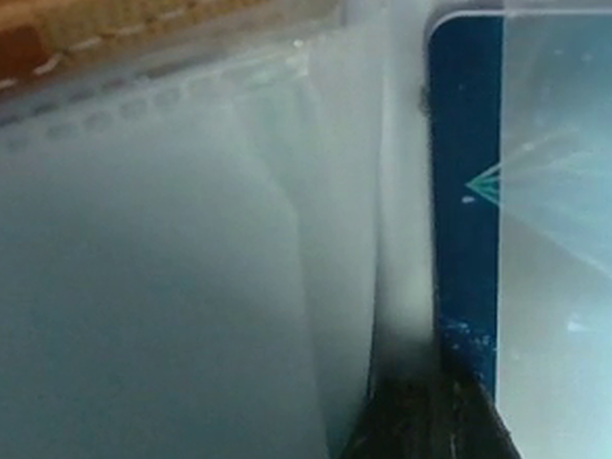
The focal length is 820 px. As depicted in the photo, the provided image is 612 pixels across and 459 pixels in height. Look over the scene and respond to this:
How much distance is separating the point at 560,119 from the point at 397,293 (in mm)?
24

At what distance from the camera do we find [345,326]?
0.085 meters

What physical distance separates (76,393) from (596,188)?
0.168 ft

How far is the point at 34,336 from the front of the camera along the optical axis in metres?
0.073

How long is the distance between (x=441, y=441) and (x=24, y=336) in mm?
39

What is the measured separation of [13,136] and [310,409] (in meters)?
0.043

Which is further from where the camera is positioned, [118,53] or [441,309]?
[441,309]

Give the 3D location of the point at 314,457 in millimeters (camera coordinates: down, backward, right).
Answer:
(25, -95, 1)

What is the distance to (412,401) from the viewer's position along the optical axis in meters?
0.087

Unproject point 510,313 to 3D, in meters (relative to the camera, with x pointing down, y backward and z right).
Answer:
(0.009, -0.087, 0.022)

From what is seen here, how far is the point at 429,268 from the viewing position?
8.2 cm

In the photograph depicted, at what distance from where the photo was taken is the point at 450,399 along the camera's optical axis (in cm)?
8.8

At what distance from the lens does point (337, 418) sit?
9.2 centimetres

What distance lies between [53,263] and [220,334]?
1.7 centimetres

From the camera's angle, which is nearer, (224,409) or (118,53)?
(118,53)

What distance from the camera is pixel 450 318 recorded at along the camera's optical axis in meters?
0.087

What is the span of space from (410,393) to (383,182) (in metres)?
0.027

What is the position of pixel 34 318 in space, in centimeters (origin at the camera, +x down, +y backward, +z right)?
(0.7, -7.2, -2.2)

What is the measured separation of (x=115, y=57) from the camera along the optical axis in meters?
0.064

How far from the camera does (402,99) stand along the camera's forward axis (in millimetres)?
70
